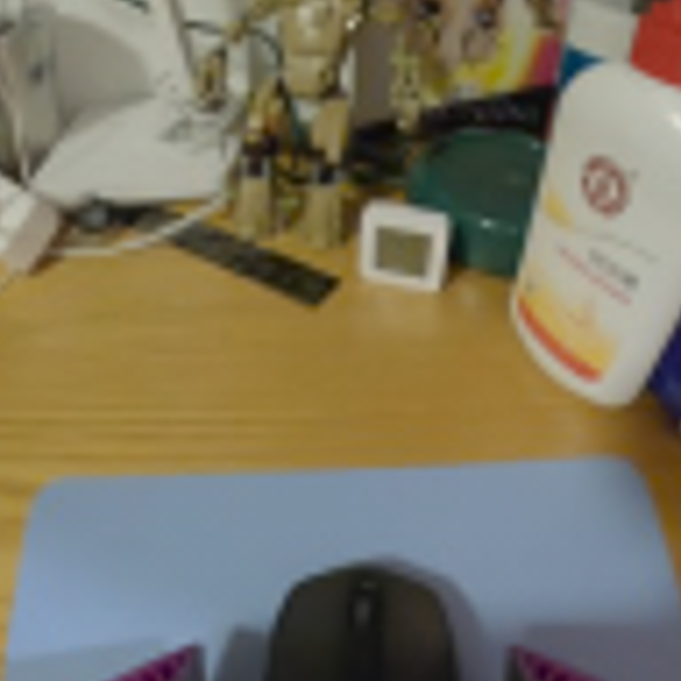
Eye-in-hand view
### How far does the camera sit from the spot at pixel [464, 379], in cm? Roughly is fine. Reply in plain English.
The distance from the camera to the spot at pixel [464, 379] is 32 cm.

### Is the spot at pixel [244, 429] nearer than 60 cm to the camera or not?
yes

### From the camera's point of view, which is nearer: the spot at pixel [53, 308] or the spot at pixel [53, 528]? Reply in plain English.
Comparing how far the spot at pixel [53, 308] and the spot at pixel [53, 528] are from the camera, the nearer is the spot at pixel [53, 528].

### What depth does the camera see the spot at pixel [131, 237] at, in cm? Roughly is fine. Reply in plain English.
Along the camera's viewing axis, the spot at pixel [131, 237] is 40 cm out.

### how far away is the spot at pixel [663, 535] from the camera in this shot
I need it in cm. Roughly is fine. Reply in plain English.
The spot at pixel [663, 535] sits 26 cm from the camera.

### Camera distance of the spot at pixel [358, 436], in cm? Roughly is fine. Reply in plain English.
Measured from the camera, the spot at pixel [358, 436] is 30 cm away.

